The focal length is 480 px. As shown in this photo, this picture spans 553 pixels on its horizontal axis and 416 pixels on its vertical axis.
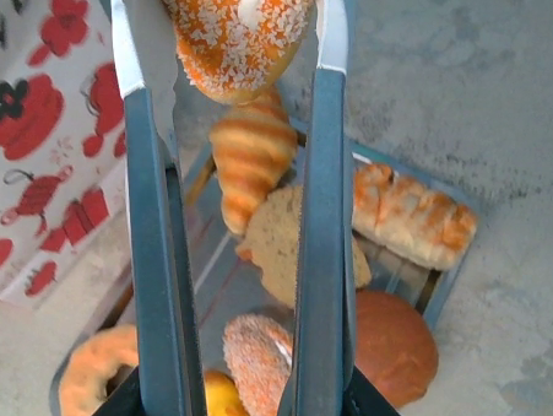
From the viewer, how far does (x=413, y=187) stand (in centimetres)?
41.2

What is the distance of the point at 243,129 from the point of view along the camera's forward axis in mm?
431

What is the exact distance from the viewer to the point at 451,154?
0.475 metres

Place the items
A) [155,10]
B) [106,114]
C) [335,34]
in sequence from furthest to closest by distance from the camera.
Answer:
[106,114] → [155,10] → [335,34]

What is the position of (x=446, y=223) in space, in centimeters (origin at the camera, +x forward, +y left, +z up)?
(39.6, -13.6, -1.3)

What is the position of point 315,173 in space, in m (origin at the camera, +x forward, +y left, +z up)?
(0.092, -0.007, 0.006)

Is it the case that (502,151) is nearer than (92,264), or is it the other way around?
(92,264)

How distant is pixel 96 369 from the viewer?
0.377 metres

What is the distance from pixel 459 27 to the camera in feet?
1.751

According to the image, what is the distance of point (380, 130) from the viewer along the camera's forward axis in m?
0.489

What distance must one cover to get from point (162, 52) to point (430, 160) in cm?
39.0

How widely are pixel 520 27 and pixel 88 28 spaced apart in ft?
1.465

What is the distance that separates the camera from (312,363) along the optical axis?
7.7 centimetres

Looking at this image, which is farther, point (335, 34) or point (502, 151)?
point (502, 151)

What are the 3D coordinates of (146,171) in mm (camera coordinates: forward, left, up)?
(94, 26, 7)

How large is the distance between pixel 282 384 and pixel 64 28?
0.920ft

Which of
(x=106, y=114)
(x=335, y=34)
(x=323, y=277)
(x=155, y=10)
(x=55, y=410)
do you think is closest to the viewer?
(x=323, y=277)

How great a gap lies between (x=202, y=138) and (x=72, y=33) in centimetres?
21.1

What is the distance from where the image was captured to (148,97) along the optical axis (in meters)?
0.106

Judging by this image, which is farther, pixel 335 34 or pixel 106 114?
pixel 106 114

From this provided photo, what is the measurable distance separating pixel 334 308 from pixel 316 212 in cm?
1.8

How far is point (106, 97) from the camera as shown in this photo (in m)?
0.347

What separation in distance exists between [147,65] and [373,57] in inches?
17.66
